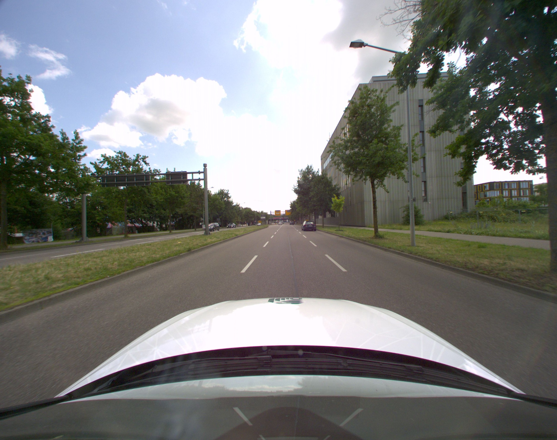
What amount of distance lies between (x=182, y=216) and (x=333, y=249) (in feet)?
174

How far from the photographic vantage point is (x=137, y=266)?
628cm

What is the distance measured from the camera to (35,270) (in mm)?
5674

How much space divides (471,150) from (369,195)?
27.6m

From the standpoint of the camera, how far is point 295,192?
43.2 metres

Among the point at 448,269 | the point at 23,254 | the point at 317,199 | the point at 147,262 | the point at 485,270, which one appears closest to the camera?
the point at 485,270

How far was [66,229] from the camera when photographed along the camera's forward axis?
3089cm

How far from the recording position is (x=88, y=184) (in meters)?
18.0

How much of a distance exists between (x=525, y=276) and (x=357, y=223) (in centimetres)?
3416

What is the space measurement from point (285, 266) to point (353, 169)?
11.0 metres

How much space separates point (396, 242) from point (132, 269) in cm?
1218

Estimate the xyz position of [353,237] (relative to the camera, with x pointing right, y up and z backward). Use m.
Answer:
(5.29, -1.36, -15.59)

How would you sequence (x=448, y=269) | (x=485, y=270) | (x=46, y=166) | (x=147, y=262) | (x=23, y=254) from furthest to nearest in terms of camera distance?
(x=46, y=166)
(x=23, y=254)
(x=147, y=262)
(x=448, y=269)
(x=485, y=270)

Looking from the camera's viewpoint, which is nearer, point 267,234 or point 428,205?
point 267,234

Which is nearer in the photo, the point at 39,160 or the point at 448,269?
the point at 448,269

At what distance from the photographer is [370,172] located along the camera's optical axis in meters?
12.5

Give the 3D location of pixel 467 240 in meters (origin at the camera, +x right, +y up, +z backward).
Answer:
(9.73, -1.14, -10.98)

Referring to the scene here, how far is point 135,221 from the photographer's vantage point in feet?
141

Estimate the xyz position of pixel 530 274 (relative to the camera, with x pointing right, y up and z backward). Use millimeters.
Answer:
(5495, -1219, -4626)

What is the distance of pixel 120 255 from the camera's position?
861cm

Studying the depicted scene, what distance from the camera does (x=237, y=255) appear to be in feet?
29.7

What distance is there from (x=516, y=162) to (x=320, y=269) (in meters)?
7.75

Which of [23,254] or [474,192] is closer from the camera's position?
[23,254]
